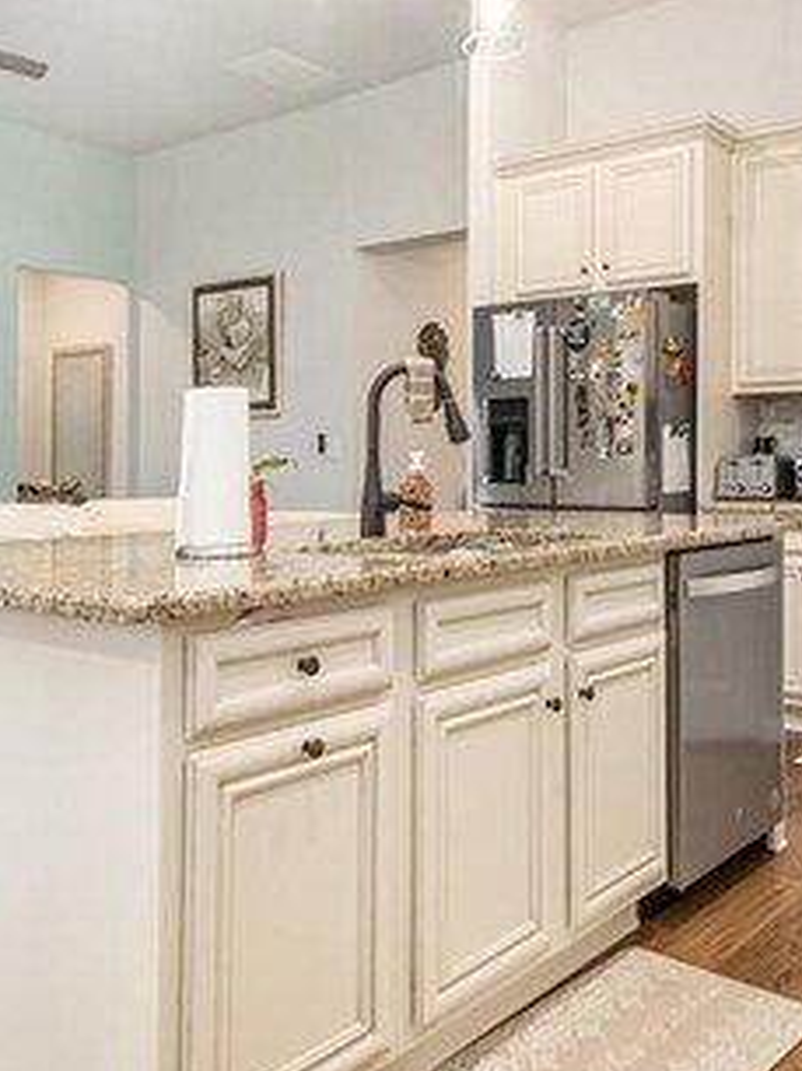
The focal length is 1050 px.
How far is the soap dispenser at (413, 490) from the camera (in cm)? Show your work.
Opposite edges: (415, 450), (415, 530)
Physical size ≈ 19.0 cm
Size in the image = 530 - 450 = 80 px
Depth = focal length * physical size / size in the image = 1050 * 19.0 / 80 = 249.4 cm
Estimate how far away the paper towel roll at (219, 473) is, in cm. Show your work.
Opposite edges: (215, 387), (214, 559)
Physical size ≈ 29.5 cm
Size in the image = sqrt((215 - 214)^2 + (559 - 387)^2) = 172 px
Depth = focal length * physical size / size in the image = 1050 * 29.5 / 172 = 180.1 cm
